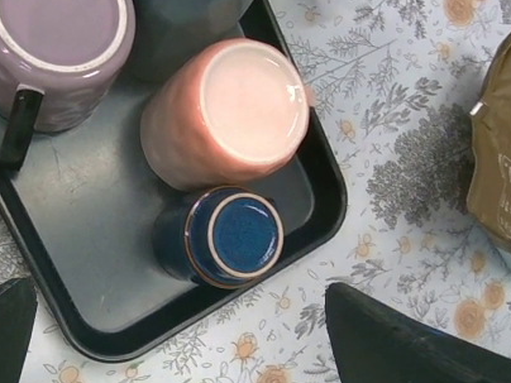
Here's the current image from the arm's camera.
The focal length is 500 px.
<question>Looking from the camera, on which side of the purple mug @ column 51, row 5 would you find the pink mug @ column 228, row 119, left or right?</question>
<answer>right</answer>
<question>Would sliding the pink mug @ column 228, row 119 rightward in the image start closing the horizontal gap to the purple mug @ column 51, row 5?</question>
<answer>no</answer>
